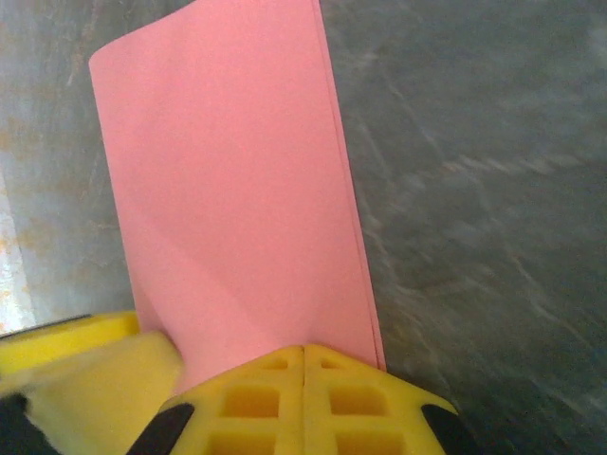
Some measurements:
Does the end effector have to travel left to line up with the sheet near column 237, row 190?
yes

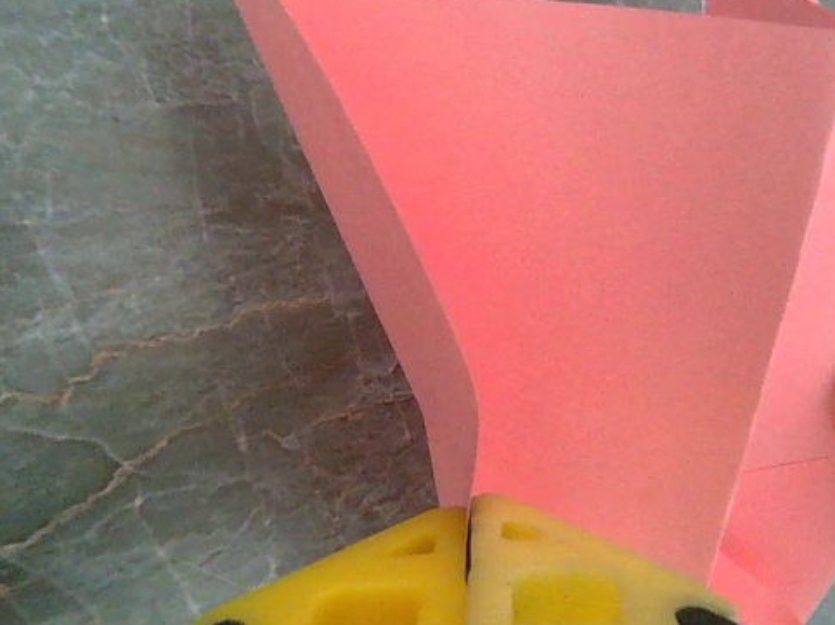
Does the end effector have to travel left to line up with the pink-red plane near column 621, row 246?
no

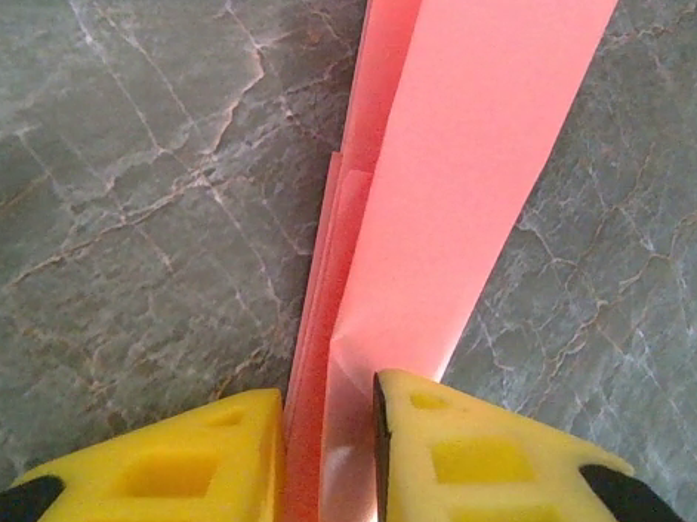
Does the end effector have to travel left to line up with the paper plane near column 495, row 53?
no

